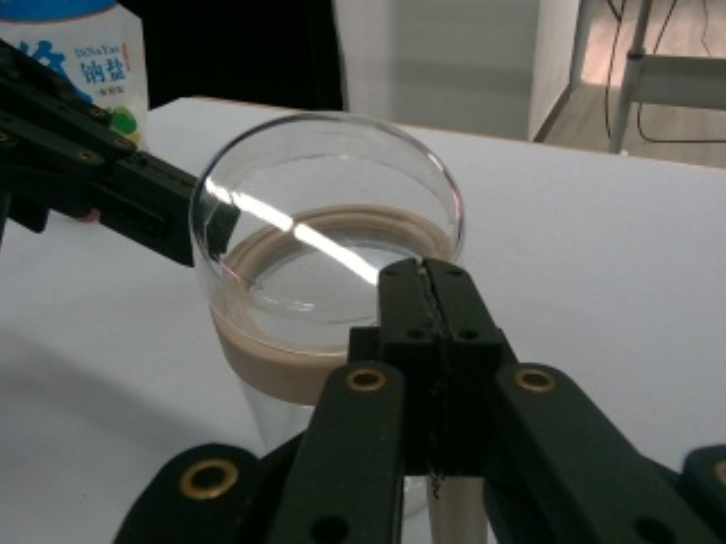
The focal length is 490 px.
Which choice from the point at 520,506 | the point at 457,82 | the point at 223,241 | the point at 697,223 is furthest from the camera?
the point at 457,82

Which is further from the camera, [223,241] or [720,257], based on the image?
[720,257]

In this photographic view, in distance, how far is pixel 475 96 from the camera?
1.669 metres

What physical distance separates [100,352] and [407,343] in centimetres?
24.6

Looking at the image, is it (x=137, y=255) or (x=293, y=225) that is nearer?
(x=293, y=225)

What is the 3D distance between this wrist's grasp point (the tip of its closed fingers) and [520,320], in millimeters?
166

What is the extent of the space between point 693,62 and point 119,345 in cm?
162.2

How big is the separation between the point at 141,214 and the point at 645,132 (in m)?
2.121

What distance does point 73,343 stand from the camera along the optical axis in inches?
11.04

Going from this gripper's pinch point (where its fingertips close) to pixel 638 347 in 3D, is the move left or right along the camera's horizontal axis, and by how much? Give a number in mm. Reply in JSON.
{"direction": "right", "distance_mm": 123}

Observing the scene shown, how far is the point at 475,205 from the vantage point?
35.7cm

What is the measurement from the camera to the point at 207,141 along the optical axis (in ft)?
1.635

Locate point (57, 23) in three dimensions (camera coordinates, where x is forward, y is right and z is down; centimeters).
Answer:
(32.4, -19.8, -16.1)

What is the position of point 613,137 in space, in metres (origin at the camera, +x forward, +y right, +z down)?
(1.564, 0.813, -0.437)

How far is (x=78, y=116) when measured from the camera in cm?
19.7

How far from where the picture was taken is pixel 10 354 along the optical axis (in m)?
0.279

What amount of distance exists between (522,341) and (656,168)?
0.225 metres

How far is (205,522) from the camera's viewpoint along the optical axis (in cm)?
5.0

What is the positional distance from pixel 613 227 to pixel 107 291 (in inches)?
12.97

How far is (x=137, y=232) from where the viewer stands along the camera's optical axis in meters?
0.182

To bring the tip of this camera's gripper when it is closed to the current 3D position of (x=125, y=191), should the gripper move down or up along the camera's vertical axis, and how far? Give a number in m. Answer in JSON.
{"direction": "up", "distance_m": 0.035}

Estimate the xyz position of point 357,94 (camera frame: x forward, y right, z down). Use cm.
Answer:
(188.2, -2.0, -68.0)

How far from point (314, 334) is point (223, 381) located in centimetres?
14.9

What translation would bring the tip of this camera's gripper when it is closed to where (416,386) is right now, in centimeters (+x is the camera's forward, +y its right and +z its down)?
(-3.0, -0.3, 1.3)

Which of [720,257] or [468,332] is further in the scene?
[720,257]

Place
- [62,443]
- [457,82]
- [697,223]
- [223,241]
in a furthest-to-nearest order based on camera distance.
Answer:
[457,82] > [697,223] > [62,443] > [223,241]

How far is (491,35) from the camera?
5.047 feet
